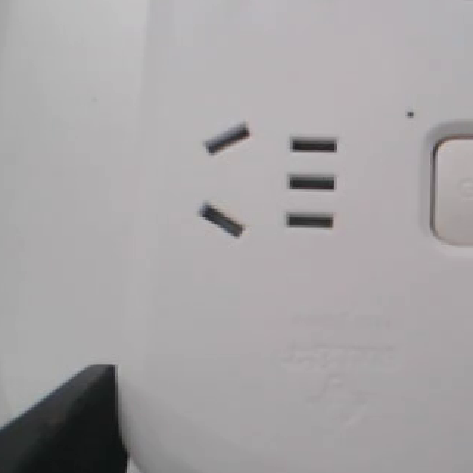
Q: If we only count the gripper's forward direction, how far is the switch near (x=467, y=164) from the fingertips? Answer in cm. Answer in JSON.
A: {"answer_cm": 1.0}
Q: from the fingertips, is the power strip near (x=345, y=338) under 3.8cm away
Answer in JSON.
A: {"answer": true}
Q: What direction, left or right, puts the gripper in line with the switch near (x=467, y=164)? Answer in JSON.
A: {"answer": "right"}
